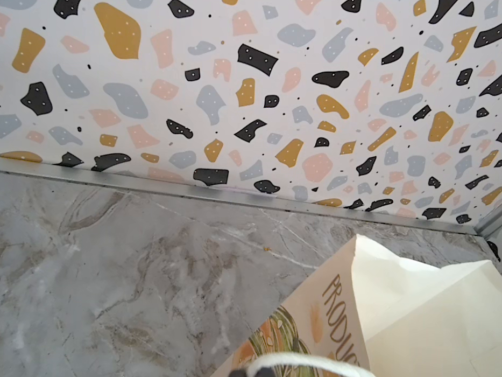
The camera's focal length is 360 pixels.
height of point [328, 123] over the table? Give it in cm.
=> 13.9 cm
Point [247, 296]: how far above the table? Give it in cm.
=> 0.0 cm
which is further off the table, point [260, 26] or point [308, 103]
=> point [260, 26]
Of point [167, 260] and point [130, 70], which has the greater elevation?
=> point [130, 70]
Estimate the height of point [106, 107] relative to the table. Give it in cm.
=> 8.8 cm
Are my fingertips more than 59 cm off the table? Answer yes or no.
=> no
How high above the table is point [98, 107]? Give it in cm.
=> 8.6 cm
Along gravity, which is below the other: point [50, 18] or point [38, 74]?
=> point [38, 74]
